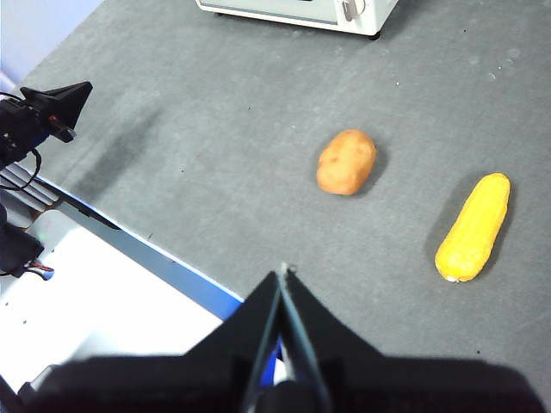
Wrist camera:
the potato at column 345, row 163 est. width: 6.2 cm.
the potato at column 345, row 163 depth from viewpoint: 44.8 cm.
